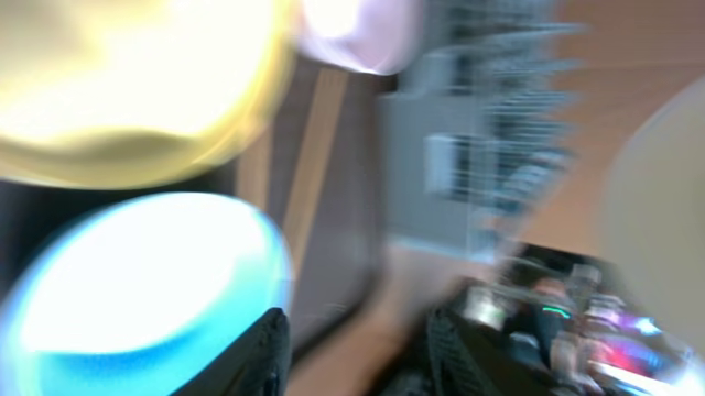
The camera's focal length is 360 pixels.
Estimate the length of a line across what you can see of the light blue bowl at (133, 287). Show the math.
Real size: about 16.3 cm
Edges: (11, 294), (290, 294)
Size in pixels = 290 - 11 = 279 px
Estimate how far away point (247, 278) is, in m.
0.232
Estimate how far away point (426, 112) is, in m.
0.322
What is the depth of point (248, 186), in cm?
23.8
